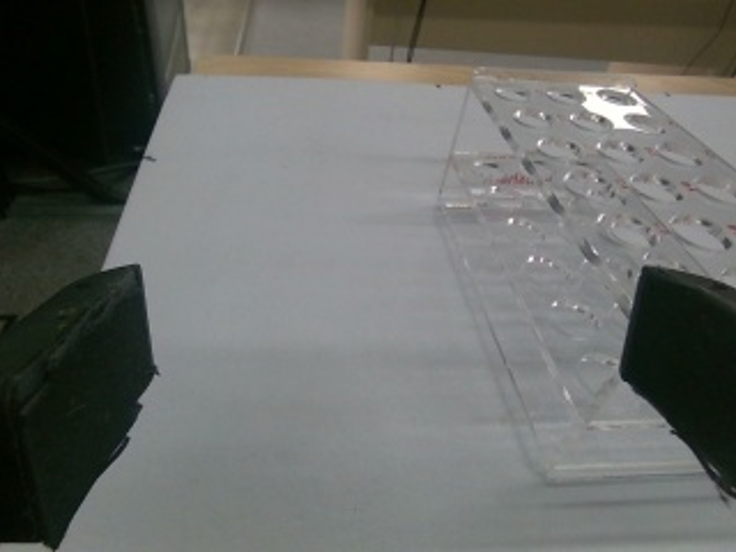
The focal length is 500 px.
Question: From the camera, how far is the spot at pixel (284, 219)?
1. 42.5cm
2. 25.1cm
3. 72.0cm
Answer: 2

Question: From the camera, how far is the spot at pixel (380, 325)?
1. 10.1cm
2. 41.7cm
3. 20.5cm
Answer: 3

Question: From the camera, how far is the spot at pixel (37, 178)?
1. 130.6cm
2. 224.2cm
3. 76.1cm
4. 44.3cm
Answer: 1

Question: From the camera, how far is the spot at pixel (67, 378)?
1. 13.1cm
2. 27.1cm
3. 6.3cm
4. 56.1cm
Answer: 3

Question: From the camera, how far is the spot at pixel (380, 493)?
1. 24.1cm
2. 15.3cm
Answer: 2

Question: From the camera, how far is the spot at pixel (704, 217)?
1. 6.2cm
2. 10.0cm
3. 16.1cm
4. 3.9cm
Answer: 3

